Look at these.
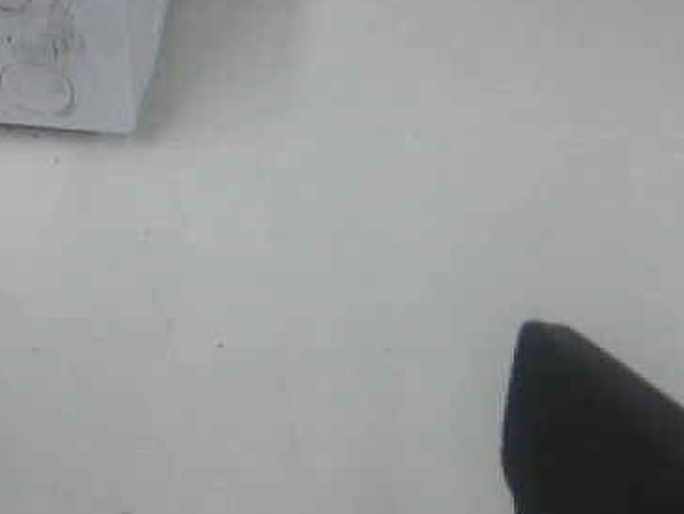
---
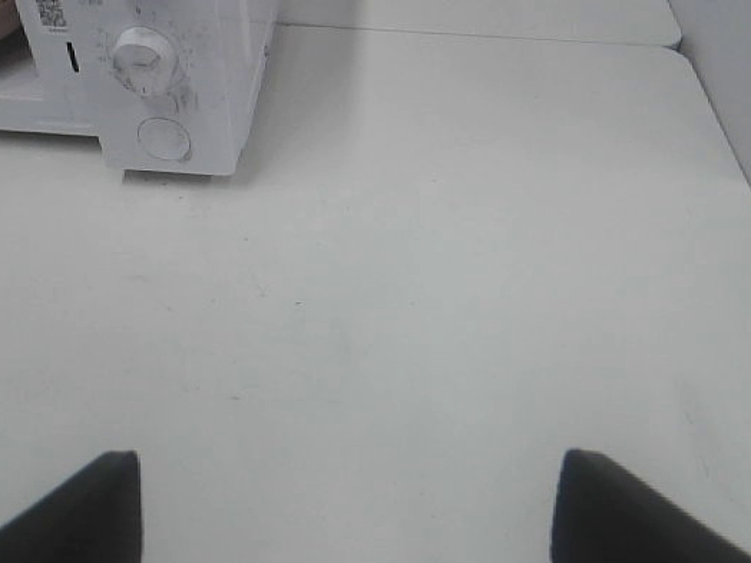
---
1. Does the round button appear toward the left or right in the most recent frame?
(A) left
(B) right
A
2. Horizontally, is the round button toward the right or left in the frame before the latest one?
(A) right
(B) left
B
